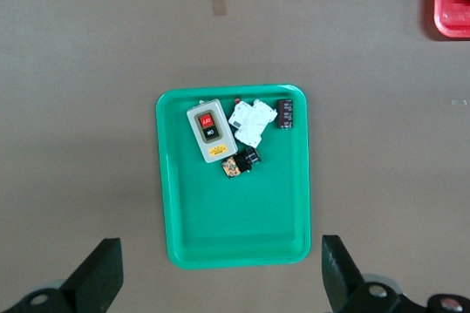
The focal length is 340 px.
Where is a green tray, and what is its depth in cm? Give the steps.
Location: (247, 220)
Opposite edges: (230, 86), (239, 265)
Apparent size = √((239 − 230)² + (265 − 86)²) = 179 px
Actual size ≈ 33.1 cm
Depth = focal length × actual size / apparent size = 340 × 33.1 / 179 = 62.9 cm
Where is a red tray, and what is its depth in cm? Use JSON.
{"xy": [458, 17], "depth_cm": 60.0}
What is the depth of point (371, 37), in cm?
60.7
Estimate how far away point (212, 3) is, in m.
0.59
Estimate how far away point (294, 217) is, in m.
0.64
